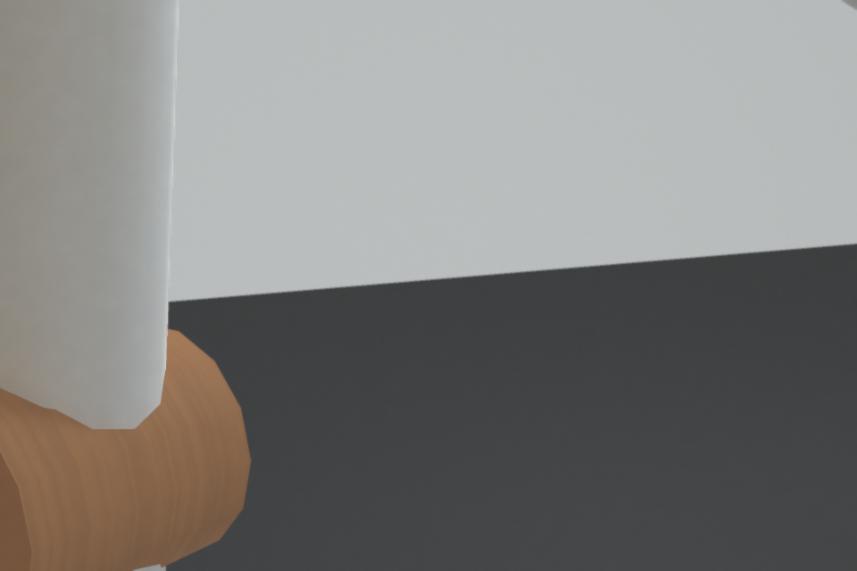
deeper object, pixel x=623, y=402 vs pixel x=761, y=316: Pixel x=761, y=316
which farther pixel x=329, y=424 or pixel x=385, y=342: Pixel x=385, y=342
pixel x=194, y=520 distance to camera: 0.4 m
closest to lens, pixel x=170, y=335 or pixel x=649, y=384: Pixel x=170, y=335
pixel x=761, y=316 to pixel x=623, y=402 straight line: 1.4 m
